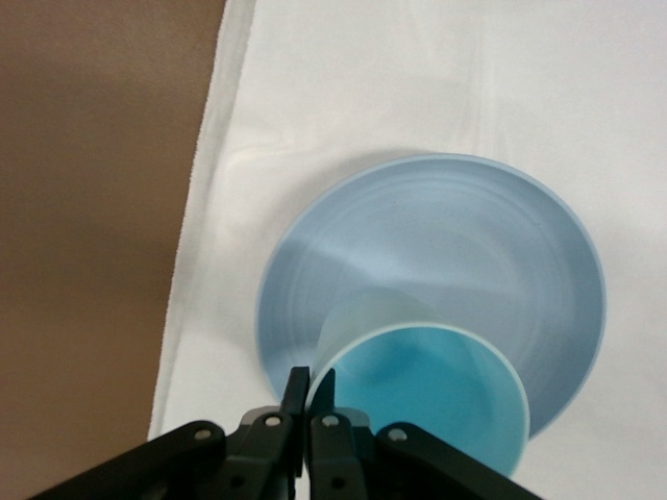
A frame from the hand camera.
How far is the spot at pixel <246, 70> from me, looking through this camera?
21.2 cm

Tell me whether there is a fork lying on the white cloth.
No, there is no fork on the white cloth.

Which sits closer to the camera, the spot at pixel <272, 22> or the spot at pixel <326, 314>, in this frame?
The spot at pixel <272, 22>

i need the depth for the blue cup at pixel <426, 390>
20.4 cm

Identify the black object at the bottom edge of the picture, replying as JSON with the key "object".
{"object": "robot gripper"}

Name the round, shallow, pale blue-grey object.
a plate

